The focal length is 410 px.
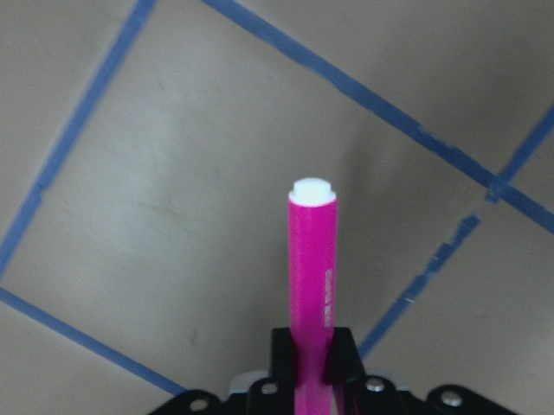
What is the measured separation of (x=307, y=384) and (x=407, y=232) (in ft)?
0.44

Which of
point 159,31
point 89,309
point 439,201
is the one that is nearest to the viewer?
point 159,31

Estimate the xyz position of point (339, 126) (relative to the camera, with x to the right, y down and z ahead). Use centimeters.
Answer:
(3.3, -4.7, 23.7)

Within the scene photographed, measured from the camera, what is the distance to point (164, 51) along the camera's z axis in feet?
0.74

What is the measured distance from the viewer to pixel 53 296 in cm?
26.5

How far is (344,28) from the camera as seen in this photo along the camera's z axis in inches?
8.84

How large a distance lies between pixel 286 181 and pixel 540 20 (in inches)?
6.52

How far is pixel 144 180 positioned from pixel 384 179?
14.5 centimetres

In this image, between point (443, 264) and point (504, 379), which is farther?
point (504, 379)

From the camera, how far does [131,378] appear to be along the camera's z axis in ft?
0.90

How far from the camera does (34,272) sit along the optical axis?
260 millimetres

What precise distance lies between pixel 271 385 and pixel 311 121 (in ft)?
0.52

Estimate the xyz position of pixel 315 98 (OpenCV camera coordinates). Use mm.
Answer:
(18, -63, 234)

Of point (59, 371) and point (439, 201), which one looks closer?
point (439, 201)

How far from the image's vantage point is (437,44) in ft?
0.74

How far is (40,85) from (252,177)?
13.2 centimetres

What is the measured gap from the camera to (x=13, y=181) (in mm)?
245

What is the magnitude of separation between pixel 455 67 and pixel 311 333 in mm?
175

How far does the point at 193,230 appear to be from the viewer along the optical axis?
0.832 ft

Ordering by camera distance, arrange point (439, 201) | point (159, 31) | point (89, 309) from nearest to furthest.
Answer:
point (159, 31) < point (439, 201) < point (89, 309)

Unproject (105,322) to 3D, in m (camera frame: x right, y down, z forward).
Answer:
(-0.120, 0.077, 0.270)

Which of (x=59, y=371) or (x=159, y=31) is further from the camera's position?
(x=59, y=371)

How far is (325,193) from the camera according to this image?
132 millimetres
